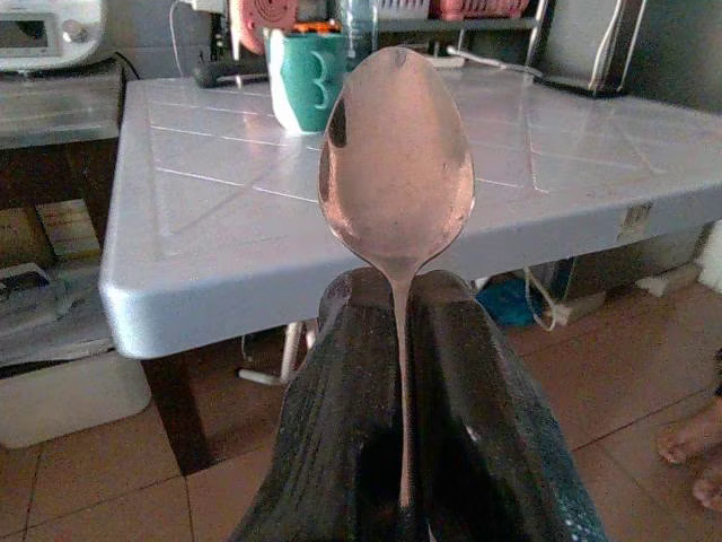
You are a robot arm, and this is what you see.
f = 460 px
Operator: Let me know whether the surface at (607, 175) is farther from the camera than 21 centimeters. (Y/N)
Robot: Y
Operator: Tell me the distance from the viewpoint to the surface at (262, 283). Report lengths in centimetres. A rough figure will do.
Robot: 25
Operator: At what distance from the camera does the surface at (415, 116) appear? Report lengths in centimetres. A rough figure will do.
Robot: 12
Operator: what is distance of the surface at (159, 278) to the camera
Report lengths in centimetres. A rough figure will do.
Robot: 24
Operator: how far away is the surface at (47, 293) from the camera in this shot
Report lengths in centimetres. A rough figure will do.
Robot: 99
